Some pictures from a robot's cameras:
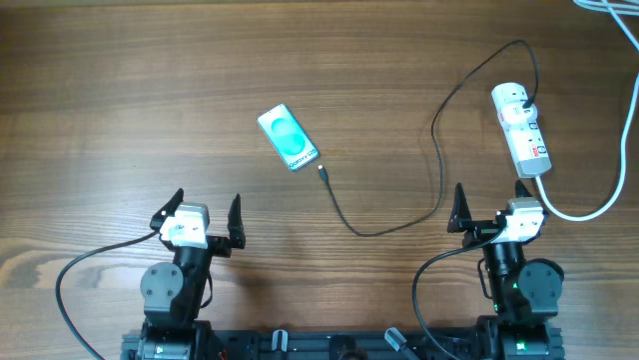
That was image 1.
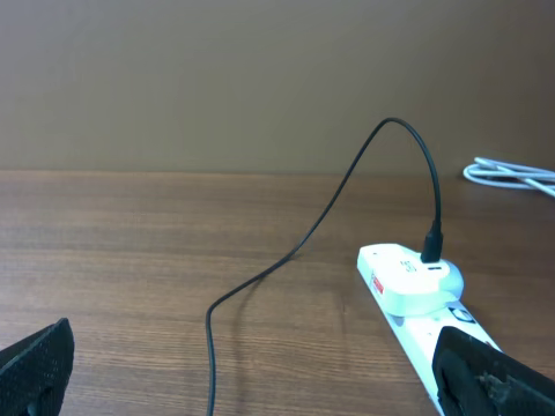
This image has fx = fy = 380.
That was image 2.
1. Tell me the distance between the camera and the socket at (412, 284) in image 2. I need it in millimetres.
304 mm.
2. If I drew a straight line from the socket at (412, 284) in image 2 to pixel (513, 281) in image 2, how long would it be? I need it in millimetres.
162 mm.
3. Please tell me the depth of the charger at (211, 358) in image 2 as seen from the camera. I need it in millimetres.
292 mm.
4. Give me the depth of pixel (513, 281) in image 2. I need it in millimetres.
395 mm.
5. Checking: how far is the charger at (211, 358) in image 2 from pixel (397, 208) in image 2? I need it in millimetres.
339 mm.
